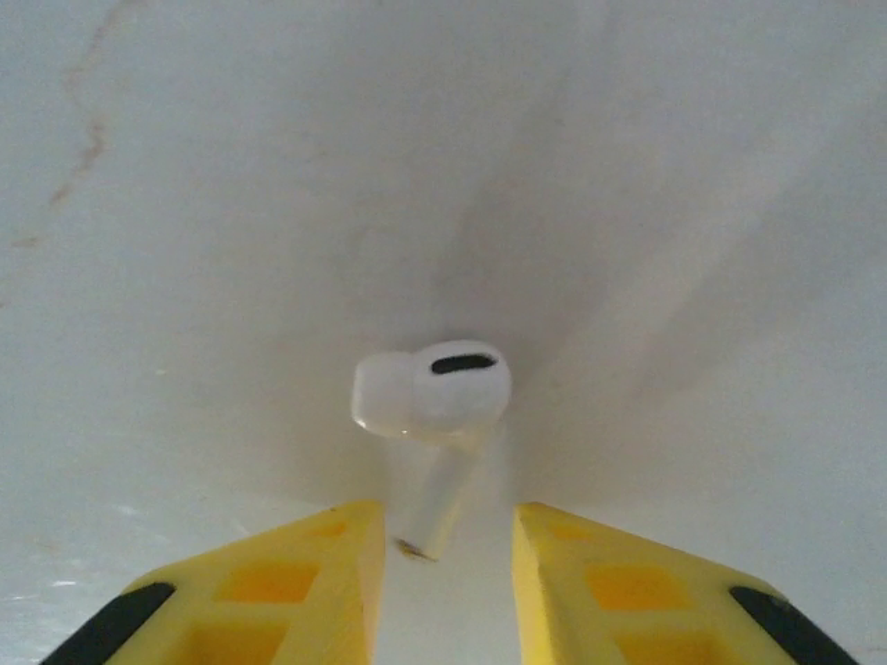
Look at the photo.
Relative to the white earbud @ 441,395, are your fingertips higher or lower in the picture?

lower

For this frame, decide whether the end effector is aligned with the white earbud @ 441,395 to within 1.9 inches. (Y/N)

Y

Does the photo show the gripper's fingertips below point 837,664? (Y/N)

N

